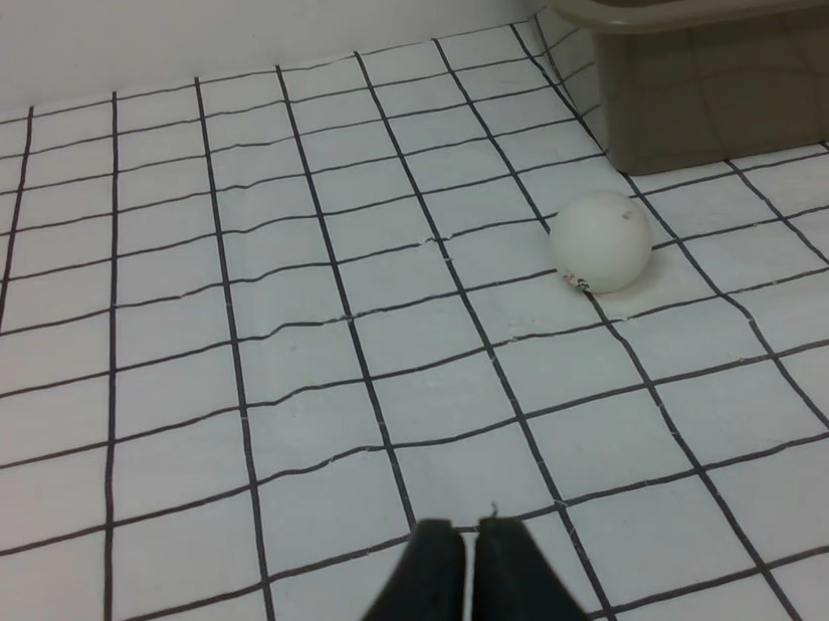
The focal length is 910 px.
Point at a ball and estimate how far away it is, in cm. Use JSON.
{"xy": [598, 225], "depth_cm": 35.6}
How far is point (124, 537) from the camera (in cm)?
30.1
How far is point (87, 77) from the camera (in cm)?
55.8
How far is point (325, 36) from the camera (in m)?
0.569
